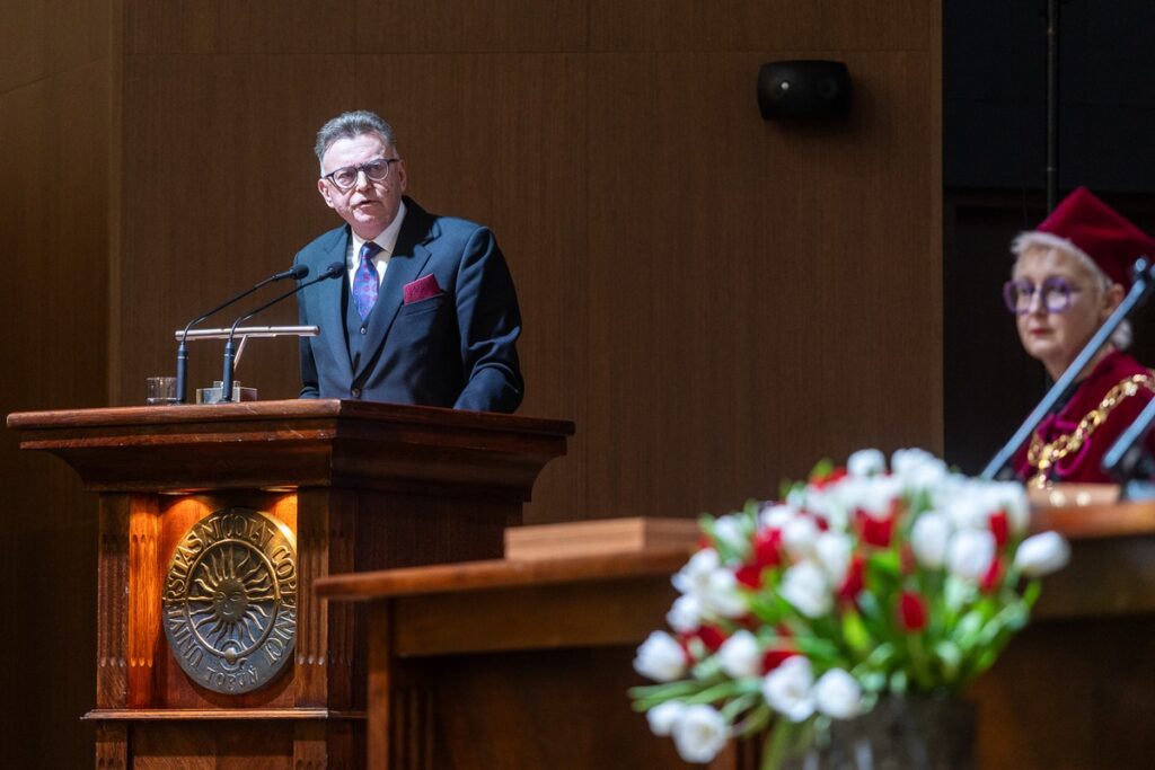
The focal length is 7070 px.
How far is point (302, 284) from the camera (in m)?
11.630
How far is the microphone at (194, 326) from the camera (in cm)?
1165.6
